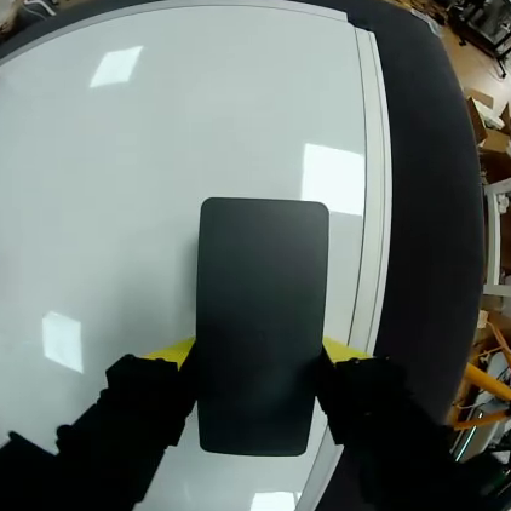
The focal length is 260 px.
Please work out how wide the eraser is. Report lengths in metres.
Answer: approximately 0.046m
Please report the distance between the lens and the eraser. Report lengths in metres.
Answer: approximately 0.088m
